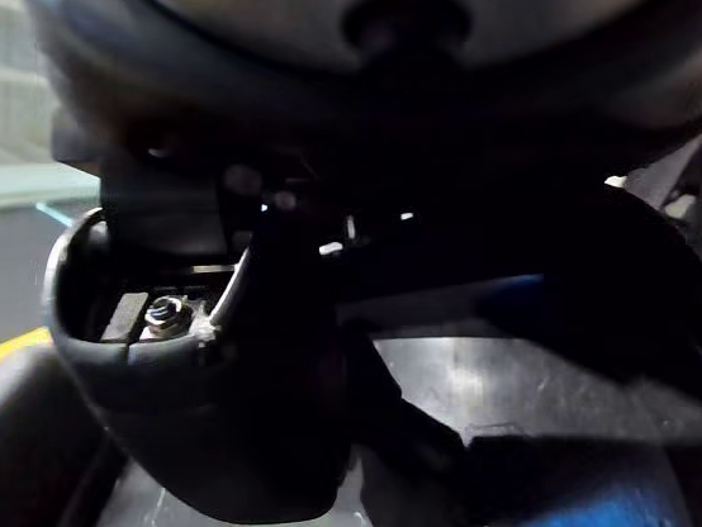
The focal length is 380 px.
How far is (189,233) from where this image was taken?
6.6 cm

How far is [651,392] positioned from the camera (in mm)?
82

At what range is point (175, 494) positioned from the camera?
0.07m

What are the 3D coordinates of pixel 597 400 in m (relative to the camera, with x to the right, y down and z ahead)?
(0.058, 0.032, 0.087)

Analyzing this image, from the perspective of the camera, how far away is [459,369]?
0.10 metres

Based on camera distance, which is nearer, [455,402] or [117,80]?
[117,80]

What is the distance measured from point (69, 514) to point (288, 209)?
0.07 meters

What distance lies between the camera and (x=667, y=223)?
0.299 ft

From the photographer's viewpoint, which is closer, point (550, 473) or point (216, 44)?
point (216, 44)

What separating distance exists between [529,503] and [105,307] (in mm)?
90

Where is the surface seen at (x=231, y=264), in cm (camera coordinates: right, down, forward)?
(-2.1, 0.0, 6.8)

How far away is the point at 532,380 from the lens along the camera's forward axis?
0.09m

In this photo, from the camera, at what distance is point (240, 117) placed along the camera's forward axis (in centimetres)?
5.7

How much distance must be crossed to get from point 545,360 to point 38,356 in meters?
0.11

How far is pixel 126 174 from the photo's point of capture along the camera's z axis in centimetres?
6.5

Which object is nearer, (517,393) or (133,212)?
(133,212)

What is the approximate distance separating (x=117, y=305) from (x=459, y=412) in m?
0.08

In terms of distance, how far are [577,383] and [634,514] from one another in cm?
2.8

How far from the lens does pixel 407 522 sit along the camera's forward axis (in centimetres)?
8.4

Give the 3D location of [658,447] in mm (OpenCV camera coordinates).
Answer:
(65, 39, 77)
